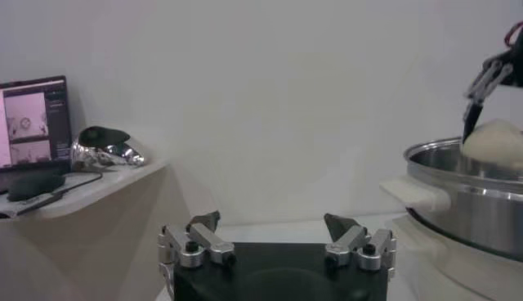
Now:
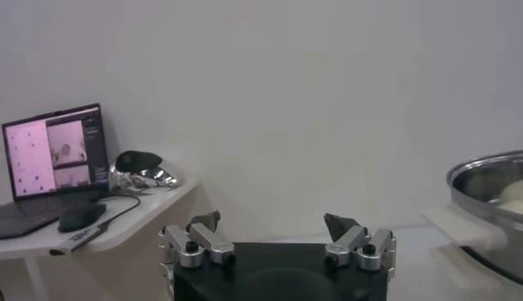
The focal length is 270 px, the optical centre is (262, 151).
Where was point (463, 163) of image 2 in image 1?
[421, 144]
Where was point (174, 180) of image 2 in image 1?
[142, 158]
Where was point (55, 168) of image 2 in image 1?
[11, 142]
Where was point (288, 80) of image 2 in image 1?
[262, 64]
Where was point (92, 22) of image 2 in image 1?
out of view
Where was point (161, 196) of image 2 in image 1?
[126, 172]
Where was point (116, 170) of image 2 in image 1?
[79, 146]
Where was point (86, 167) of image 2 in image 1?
[47, 142]
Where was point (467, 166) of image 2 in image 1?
[424, 147]
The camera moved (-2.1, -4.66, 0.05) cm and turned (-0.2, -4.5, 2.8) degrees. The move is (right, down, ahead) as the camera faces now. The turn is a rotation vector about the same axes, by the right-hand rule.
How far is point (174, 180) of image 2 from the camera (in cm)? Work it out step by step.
Match in image 1: (142, 158)
Lens distortion: small
With the camera's turn undone = (142, 158) rotated by (0.2, 4.5, -2.8) degrees = (167, 162)
Shift in y = 162 − 180 = -18 px
Pixels from centre = 162 − 151 = 11 px
Depth = (focal length × move down − pixels from centre × move ahead) ÷ shift = (270 × (-4.66) − 11 × 0.05) ÷ (-18) = (-1258.2 − 0.55) ÷ (-18) = -1258.75 ÷ (-18) = 69.9 cm
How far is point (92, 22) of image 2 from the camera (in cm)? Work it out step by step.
Match in image 1: out of view, so can't triangulate
Depth by eye ≈ 75.4 cm
